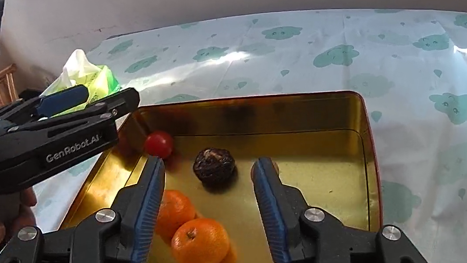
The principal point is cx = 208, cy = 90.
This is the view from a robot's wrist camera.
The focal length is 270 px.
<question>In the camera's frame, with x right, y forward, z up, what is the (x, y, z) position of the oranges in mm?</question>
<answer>[-5, 164, -101]</answer>
